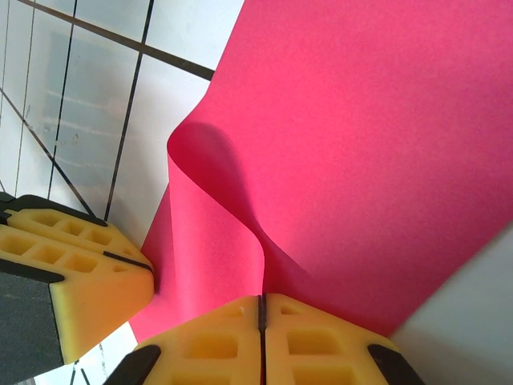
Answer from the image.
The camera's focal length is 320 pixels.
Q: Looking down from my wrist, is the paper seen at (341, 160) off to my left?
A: Nope.
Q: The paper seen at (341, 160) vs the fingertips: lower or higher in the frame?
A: In the frame, the paper seen at (341, 160) appears higher than the fingertips.
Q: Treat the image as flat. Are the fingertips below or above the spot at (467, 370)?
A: In the image, the fingertips are above the spot at (467, 370).
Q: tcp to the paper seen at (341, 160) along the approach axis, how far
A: The axial distance from the jaws to the paper seen at (341, 160) is 0.8 centimetres.
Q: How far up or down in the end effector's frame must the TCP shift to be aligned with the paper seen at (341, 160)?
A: The up/down offset of the paper seen at (341, 160) from the tool axis, in the tool frame, is 4.4 centimetres up.
